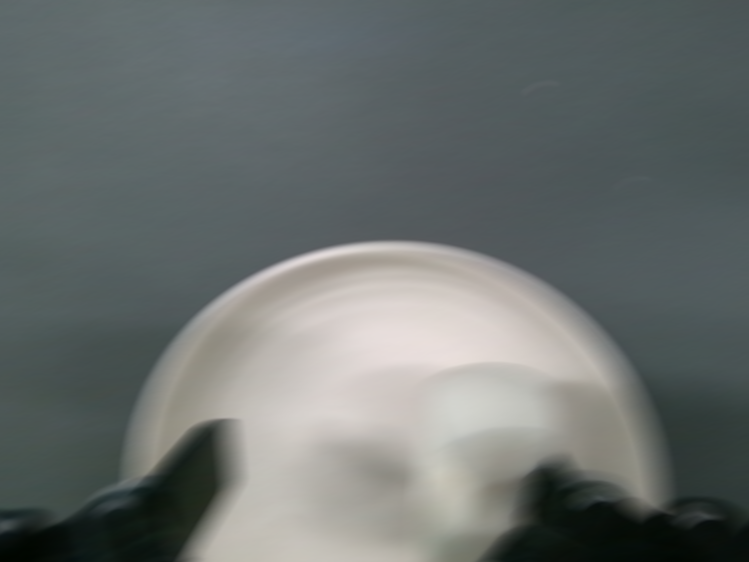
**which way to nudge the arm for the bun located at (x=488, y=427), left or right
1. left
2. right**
2.

